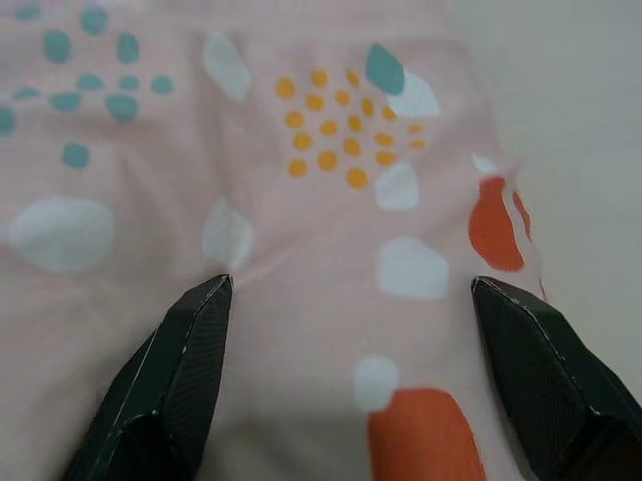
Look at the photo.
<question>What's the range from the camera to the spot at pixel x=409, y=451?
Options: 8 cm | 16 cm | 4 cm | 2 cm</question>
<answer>8 cm</answer>
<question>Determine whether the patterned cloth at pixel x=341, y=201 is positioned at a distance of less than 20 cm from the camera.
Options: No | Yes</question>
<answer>Yes</answer>
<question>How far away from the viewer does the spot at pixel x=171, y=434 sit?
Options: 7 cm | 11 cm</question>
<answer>7 cm</answer>
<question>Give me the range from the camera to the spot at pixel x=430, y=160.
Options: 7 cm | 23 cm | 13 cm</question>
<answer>13 cm</answer>
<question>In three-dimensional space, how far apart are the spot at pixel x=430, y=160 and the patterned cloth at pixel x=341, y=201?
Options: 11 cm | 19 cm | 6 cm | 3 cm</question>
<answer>3 cm</answer>
